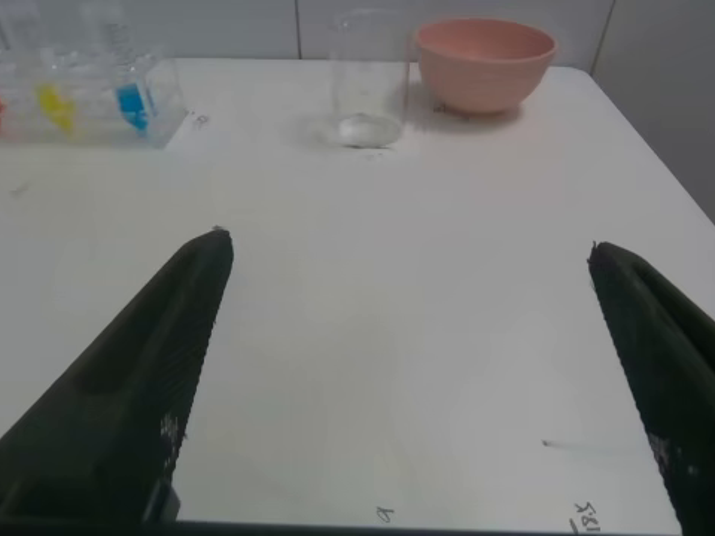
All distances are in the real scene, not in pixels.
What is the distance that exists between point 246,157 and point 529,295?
11.50 inches

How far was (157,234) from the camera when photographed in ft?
1.236

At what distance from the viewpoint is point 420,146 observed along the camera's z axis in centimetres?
48.0

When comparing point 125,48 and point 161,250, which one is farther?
point 125,48

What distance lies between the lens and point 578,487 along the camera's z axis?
22.6cm

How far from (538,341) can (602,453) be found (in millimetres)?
74

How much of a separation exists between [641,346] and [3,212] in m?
0.468

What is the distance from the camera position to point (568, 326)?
303 mm

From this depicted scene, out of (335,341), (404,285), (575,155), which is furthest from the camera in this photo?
(575,155)

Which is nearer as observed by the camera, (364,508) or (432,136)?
(364,508)

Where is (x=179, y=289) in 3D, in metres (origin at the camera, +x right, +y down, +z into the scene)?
(-0.036, 0.004, 0.098)

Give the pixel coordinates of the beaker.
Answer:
[371,78]

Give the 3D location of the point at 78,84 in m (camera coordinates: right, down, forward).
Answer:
(-0.259, -0.171, 0.454)

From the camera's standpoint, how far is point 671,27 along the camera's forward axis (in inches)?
23.96

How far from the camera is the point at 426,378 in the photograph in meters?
0.274

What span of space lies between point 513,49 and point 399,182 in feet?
0.852

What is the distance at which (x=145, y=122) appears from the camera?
473 mm

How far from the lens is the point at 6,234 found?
1.246 feet
